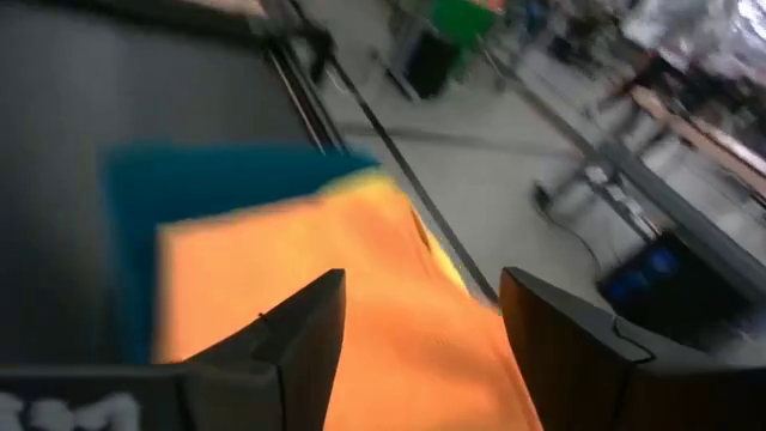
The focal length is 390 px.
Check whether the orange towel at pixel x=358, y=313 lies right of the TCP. Nope
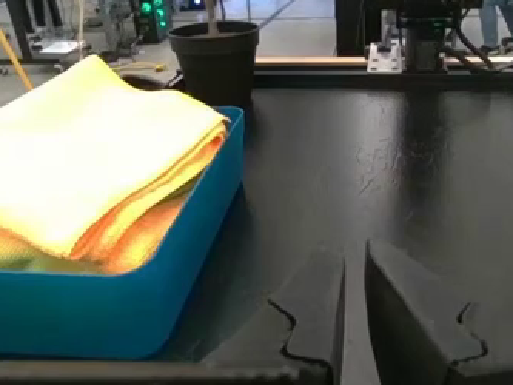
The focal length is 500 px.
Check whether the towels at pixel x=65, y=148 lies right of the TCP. Nope
